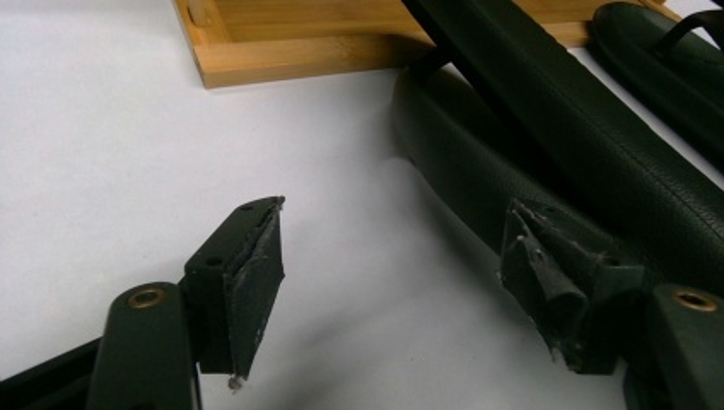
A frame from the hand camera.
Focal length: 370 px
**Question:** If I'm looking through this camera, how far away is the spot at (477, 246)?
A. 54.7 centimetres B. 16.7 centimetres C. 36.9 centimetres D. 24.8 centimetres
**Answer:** B.

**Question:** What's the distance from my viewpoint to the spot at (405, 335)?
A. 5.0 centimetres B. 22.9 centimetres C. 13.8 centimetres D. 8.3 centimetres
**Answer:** C.

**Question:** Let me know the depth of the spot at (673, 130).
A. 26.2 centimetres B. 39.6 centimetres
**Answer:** A.

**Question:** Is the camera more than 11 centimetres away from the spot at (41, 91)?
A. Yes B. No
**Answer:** A.

